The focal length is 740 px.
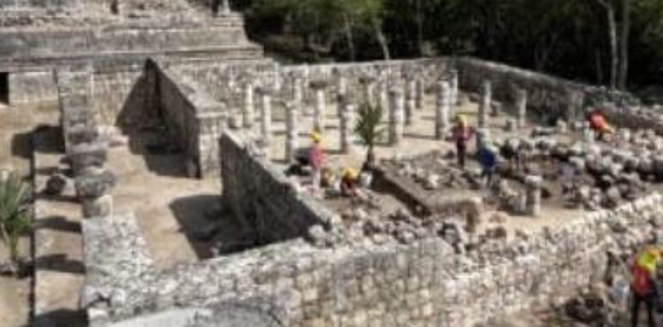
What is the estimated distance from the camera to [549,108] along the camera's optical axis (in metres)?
18.1

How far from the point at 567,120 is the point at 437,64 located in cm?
555

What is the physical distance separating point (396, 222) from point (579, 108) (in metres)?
8.96

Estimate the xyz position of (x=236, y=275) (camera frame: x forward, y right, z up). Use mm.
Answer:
(6427, -804, -960)

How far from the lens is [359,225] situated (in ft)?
30.3

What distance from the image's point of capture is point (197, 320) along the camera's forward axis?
148 inches

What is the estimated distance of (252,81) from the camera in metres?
18.7

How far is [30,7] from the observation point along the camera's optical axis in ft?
90.0

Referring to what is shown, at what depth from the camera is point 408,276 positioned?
7271 mm

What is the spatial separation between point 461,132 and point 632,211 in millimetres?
4099

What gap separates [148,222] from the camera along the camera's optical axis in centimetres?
1142

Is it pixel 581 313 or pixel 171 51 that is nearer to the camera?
pixel 581 313

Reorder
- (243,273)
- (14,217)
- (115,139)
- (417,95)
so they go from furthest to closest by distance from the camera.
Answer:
(417,95), (115,139), (14,217), (243,273)

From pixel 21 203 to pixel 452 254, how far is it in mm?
7006

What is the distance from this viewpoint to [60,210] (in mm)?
11643

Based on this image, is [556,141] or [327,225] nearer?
[327,225]

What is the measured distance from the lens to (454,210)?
35.3ft

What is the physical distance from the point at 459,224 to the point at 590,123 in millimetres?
6349

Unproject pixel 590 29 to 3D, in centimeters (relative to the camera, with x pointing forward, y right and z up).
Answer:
(2517, 891, 464)

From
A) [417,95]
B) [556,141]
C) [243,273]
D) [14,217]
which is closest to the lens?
[243,273]

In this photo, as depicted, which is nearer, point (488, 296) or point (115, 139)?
point (488, 296)

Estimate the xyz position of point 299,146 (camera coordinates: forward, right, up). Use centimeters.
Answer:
(1532, -62, 33)

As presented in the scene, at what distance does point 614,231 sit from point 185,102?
27.5ft
